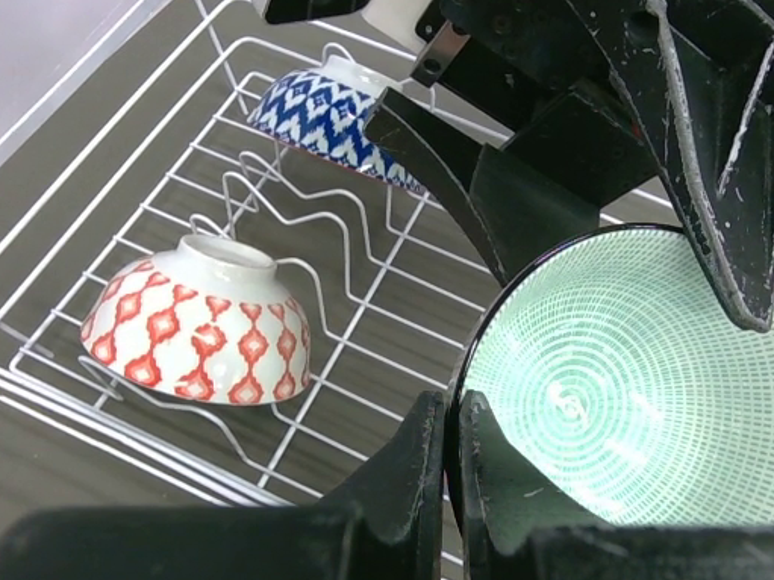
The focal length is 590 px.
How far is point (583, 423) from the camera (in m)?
0.190
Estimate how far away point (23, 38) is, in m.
0.411
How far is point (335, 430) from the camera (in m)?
0.362
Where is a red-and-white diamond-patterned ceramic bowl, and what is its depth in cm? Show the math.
Pixel: (196, 321)
Endpoints: (95, 303), (308, 333)
Apparent size = √((308 - 95)² + (333 - 303)²) = 215 px
Real size ≈ 10.2 cm
Depth = focal length · real size / apparent size = 590 · 10.2 / 215 = 28.0 cm
